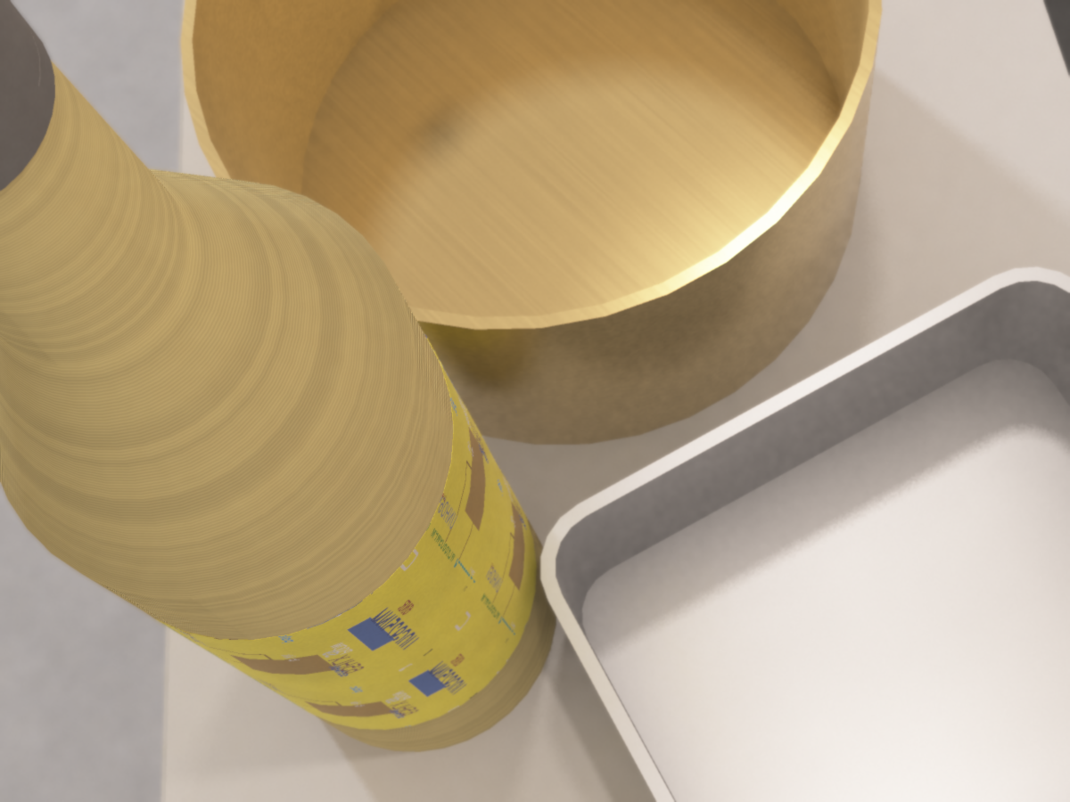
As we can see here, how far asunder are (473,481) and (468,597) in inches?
1.29

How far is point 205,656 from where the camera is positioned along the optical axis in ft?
1.59

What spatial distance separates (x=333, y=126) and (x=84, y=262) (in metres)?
0.30

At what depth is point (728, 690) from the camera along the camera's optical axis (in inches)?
18.00

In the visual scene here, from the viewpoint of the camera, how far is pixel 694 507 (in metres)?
0.46

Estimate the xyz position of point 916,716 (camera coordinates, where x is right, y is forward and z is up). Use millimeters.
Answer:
(96, 448, -80)

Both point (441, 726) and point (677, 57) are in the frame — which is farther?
point (677, 57)

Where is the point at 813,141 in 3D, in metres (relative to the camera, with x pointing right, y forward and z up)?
(0.079, 0.503, 0.074)

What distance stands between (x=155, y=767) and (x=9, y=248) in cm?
125.0

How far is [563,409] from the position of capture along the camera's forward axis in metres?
0.46

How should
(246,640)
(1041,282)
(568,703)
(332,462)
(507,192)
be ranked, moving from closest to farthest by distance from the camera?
(332,462) → (246,640) → (1041,282) → (568,703) → (507,192)

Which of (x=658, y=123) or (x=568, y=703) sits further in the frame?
(x=658, y=123)

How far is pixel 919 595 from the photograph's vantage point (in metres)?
0.46

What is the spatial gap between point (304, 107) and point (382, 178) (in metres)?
0.03

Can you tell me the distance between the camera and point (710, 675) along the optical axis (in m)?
0.46

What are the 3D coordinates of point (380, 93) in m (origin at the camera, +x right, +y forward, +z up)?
(-0.046, 0.528, 0.092)

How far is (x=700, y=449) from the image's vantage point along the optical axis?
422 mm

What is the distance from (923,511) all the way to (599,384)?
95 mm

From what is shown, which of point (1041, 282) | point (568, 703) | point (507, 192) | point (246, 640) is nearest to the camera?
point (246, 640)

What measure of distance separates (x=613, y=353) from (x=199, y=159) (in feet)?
0.58

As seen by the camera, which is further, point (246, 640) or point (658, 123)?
point (658, 123)

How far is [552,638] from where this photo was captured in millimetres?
470

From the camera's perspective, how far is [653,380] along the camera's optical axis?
448 mm
